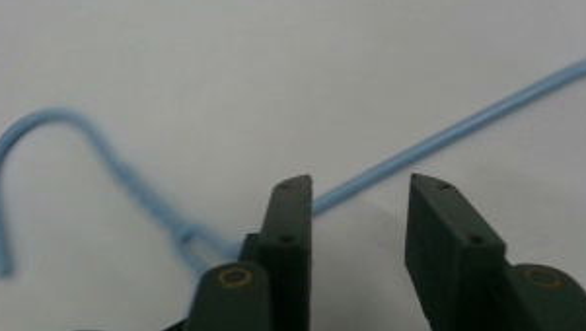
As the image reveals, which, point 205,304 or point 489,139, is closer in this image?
point 205,304

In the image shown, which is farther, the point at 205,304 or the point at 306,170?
the point at 306,170

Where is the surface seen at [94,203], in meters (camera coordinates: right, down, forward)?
(-0.072, 0.014, 0.157)

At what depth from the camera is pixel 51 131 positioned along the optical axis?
16.8 centimetres

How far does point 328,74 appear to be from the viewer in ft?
0.485

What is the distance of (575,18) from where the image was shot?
0.133 meters

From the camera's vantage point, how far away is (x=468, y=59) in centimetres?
13.8

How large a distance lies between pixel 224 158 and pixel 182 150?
0.054 ft

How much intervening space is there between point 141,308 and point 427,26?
0.136 meters

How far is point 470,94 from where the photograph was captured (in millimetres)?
135

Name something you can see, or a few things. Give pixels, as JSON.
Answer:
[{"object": "light blue wire hanger", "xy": [495, 106]}]

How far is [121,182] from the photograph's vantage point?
157 millimetres

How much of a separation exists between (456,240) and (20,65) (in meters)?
0.182

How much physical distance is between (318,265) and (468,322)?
6.8 cm

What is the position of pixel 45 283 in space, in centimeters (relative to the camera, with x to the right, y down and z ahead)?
(-8.8, 4.2, 15.5)

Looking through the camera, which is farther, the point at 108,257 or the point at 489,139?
the point at 108,257

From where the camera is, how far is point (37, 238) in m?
0.159

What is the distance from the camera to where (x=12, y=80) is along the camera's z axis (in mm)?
178
